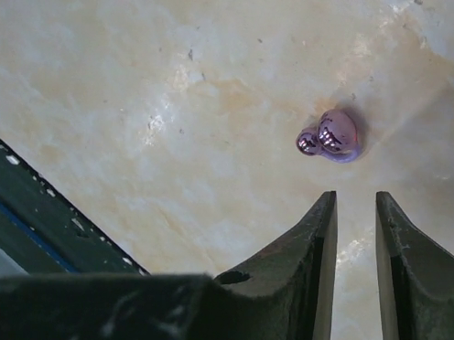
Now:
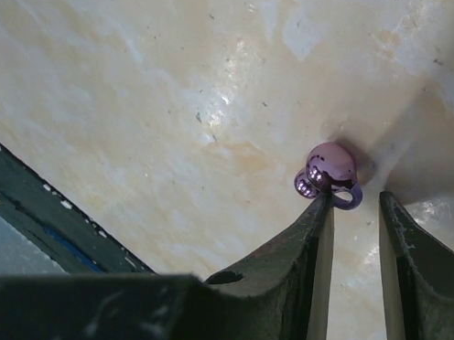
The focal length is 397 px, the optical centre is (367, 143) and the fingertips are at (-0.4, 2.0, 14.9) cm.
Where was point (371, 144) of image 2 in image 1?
[354, 80]
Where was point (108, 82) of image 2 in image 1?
[99, 20]
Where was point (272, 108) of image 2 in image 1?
[266, 45]
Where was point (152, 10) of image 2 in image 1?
out of view
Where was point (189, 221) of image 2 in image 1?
[157, 169]
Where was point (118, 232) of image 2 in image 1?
[71, 189]
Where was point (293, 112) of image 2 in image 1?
[286, 48]
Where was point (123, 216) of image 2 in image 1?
[81, 169]
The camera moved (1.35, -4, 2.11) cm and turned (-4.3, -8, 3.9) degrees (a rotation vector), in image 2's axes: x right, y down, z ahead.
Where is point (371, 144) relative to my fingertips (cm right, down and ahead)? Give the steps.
In image 1: (354, 80)
Lens distortion: small
Corrected for the turn = (354, 80) rotated by (4.3, 8, -3.9) degrees = (404, 48)
Parallax in y = 48 - 144 = -96 px
Pixels from centre = 48 - 143 = -95 px
Depth = (focal length * move down - pixels from centre * move ahead) / parallax = (397 * (-4) - (-95) * 2.11) / (-96) = (-1588 - (-200.45)) / (-96) = -1387.55 / (-96) = 14.5 cm
Right of the camera = (x - centre x) * depth / focal length = (371 - 367) * 14.5 / 397 = 0.1 cm
Down from the camera = (y - centre y) * depth / focal length = (144 - 143) * 14.5 / 397 = 0.0 cm
Offset = (right, down, depth) - fingertips = (0.1, 0.0, 14.5) - (-0.4, 2.0, 14.9) = (0.5, -2.0, -0.4) cm
Would the fingertips close on that exact spot? maybe
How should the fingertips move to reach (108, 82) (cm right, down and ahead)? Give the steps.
In image 1: (99, 20)
Lens distortion: small
Corrected for the turn = (99, 20) rotated by (4.3, 8, -3.9) degrees = (160, 14)
Parallax in y = 14 - 82 = -68 px
Pixels from centre = 14 - 143 = -129 px
Depth = (focal length * move down - pixels from centre * move ahead) / parallax = (397 * (-4) - (-129) * 2.11) / (-68) = (-1588 - (-272.19)) / (-68) = -1315.81 / (-68) = 19.4 cm
Right of the camera = (x - centre x) * depth / focal length = (108 - 367) * 19.4 / 397 = -12.7 cm
Down from the camera = (y - centre y) * depth / focal length = (82 - 143) * 19.4 / 397 = -3.0 cm
Offset = (right, down, depth) - fingertips = (-12.7, -3.0, 19.4) - (-0.4, 2.0, 14.9) = (-12.3, -5.0, 4.5) cm
Would the fingertips close on that exact spot? no
